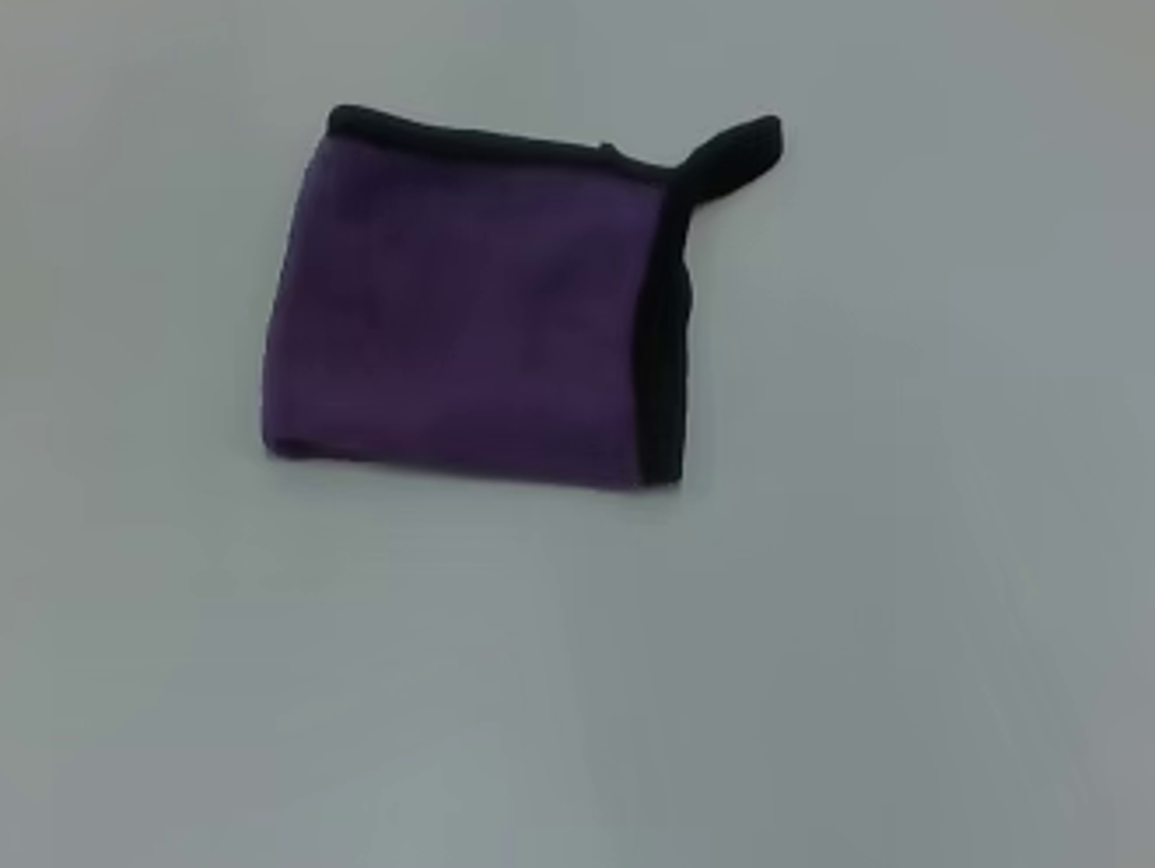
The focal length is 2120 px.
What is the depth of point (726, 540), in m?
0.56
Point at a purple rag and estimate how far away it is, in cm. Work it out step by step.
Pixel: (481, 302)
Endpoints: (286, 262), (690, 303)
Size in pixels = sqrt((690 - 286)^2 + (303 - 262)^2) = 406 px
Physical size: about 11.3 cm
Depth = focal length * physical size / size in pixels = 2120 * 11.3 / 406 = 59.0 cm
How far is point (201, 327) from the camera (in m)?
0.60
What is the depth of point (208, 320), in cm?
59.9
